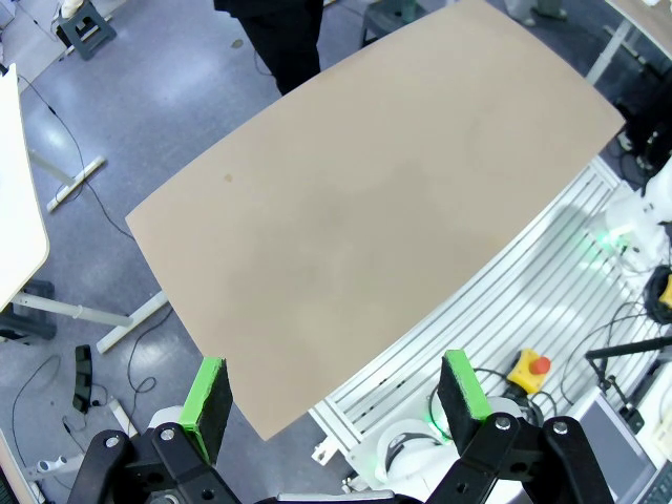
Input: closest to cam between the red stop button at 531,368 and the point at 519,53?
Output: red stop button at 531,368
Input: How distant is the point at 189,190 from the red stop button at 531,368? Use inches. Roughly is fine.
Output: 34
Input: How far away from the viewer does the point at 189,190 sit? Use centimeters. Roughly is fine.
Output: 82
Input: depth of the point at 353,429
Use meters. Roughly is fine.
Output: 0.79
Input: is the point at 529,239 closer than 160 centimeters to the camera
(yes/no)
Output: yes
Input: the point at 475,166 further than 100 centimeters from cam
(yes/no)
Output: no
